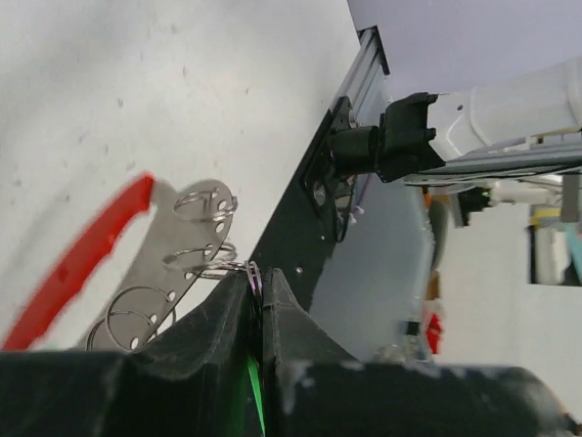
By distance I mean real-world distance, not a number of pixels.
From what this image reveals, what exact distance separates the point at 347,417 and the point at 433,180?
3.000 feet

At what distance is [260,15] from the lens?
470 mm

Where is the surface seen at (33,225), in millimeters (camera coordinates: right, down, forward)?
(-151, 4, 252)

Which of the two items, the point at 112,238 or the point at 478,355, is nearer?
the point at 112,238

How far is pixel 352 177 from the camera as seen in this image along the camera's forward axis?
64.3cm

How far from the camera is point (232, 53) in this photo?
425mm

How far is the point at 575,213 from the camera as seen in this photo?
902mm

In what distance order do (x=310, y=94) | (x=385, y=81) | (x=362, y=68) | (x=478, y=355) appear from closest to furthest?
(x=310, y=94), (x=362, y=68), (x=385, y=81), (x=478, y=355)

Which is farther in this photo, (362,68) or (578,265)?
(578,265)

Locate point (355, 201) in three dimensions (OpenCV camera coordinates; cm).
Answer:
(9.6, -2.6, 67.2)

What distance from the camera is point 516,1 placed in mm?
674

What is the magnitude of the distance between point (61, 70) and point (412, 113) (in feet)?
1.245

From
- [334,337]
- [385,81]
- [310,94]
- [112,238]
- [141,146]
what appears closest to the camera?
[112,238]

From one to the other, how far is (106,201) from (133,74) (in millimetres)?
97

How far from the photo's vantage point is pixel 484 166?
0.852 m

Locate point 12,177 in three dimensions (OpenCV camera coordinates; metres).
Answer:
(-0.157, -0.023, 0.243)

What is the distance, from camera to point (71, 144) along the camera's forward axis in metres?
0.274

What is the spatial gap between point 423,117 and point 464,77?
0.338 m

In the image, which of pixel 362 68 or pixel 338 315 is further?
pixel 362 68

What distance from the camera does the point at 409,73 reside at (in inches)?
31.94

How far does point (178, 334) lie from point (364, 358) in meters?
0.657

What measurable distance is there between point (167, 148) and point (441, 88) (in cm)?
61.9

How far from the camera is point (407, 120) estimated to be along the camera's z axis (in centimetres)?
52.1
